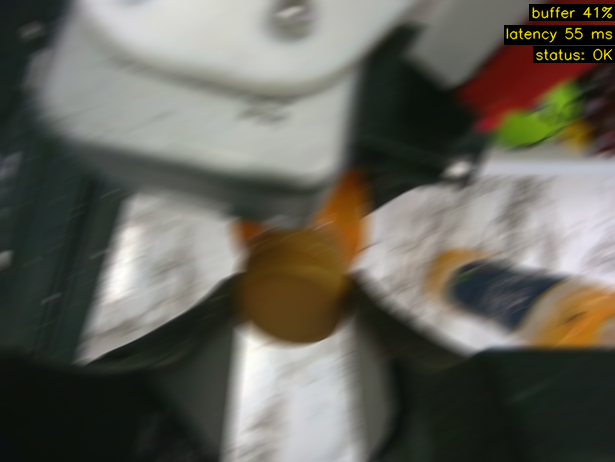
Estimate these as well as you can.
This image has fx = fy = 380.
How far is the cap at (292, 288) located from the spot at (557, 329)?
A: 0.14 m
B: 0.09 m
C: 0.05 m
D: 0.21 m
D
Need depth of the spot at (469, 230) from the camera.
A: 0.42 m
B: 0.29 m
A
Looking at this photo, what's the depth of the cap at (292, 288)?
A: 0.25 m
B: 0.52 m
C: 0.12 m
C
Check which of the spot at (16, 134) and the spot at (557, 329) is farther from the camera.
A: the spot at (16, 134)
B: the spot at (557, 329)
A
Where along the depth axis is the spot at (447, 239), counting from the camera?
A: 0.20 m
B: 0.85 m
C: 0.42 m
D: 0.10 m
C
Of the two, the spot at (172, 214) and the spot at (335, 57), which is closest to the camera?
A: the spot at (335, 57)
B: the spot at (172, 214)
A
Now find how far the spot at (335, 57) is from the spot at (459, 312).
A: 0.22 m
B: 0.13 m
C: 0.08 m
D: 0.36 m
D
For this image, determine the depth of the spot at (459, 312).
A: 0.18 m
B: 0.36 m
B
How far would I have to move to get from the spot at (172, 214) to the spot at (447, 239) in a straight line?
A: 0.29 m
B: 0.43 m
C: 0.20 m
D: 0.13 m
A
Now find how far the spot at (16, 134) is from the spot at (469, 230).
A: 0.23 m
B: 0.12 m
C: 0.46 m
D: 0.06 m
C
